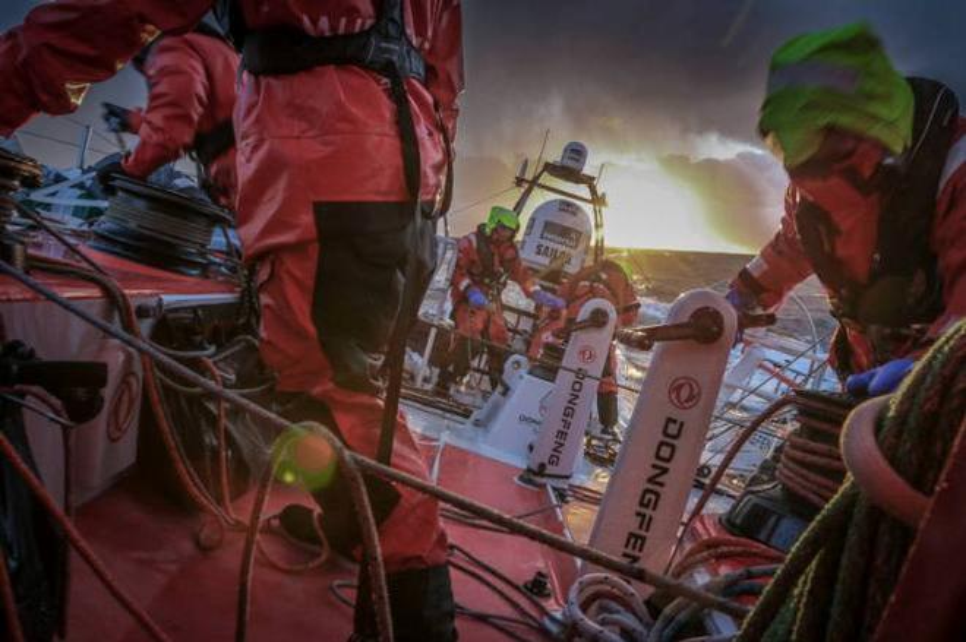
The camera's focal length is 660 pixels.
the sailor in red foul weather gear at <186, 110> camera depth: 187 cm.
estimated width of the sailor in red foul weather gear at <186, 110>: 49 cm.
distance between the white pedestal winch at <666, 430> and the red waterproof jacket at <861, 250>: 71 cm.
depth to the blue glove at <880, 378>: 110 cm.
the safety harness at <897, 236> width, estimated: 34 cm.
